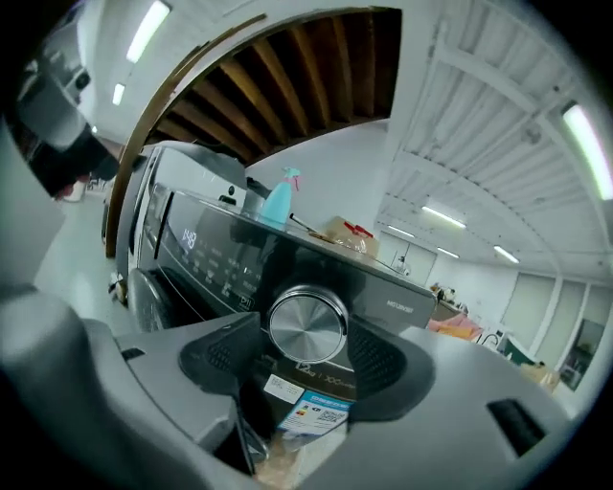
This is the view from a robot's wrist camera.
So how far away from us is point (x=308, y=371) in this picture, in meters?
0.099 meters
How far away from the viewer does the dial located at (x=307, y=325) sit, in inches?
3.5 inches
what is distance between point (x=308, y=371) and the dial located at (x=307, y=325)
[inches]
2.2 inches
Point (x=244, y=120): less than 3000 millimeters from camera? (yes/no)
yes
